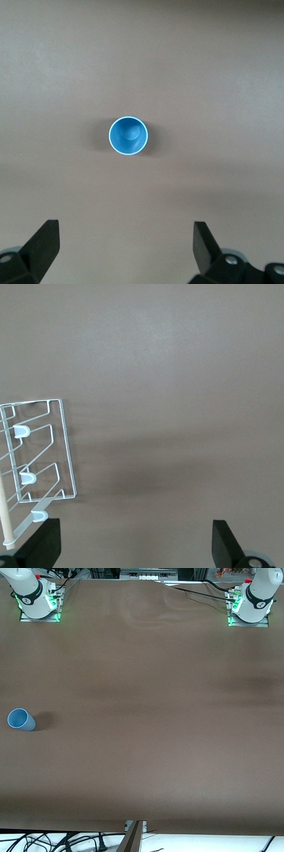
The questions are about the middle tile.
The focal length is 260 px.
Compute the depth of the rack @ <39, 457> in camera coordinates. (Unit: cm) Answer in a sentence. The rack @ <39, 457> has a depth from the camera of 58.9 centimetres.
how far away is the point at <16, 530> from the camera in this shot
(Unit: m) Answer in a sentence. The camera sees the point at <16, 530> at a depth of 0.448 metres.
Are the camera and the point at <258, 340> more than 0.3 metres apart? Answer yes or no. yes
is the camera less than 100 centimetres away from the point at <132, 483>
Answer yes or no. yes
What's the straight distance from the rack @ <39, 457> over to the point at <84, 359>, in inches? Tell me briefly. Straight-line distance, the rack @ <39, 457> to the point at <84, 359>: 9.5 inches.
